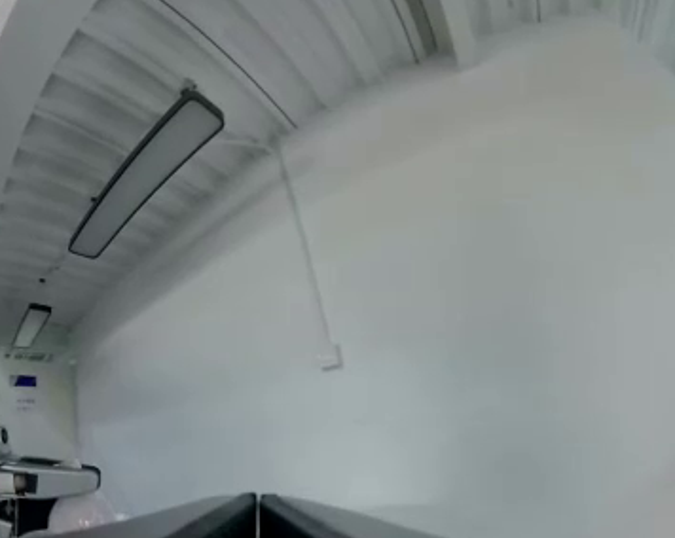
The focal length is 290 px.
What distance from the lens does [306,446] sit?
3.216 feet

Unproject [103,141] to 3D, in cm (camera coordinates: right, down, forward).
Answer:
(-113.7, -75.5, 119.0)

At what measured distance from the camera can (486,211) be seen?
1.053 metres

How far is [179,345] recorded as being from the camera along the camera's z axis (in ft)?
4.768

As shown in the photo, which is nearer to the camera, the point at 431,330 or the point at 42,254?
the point at 431,330

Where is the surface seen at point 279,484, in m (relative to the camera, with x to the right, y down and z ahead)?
(-0.203, 0.882, 0.951)

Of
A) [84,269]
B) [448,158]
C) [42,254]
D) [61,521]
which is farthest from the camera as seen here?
[84,269]

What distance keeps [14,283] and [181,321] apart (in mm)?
1816

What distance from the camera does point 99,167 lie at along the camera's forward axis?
1.287 metres

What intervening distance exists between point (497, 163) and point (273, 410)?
4.336 feet

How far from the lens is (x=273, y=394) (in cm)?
111.6

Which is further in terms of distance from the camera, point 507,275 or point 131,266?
point 131,266

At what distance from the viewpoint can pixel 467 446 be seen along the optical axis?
2.615 ft

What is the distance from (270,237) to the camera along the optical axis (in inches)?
55.89

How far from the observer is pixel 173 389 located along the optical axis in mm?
1364

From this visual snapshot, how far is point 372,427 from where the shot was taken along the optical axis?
926 mm

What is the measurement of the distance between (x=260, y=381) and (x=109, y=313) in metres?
1.837

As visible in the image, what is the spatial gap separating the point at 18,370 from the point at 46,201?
1.780 m

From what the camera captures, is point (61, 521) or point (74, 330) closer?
point (61, 521)

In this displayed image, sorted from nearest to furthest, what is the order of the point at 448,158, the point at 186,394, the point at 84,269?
the point at 448,158, the point at 186,394, the point at 84,269

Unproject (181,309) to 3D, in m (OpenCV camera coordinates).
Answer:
(-0.929, 0.212, 1.544)

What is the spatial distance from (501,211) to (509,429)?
71.8cm

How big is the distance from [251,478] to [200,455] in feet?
1.195
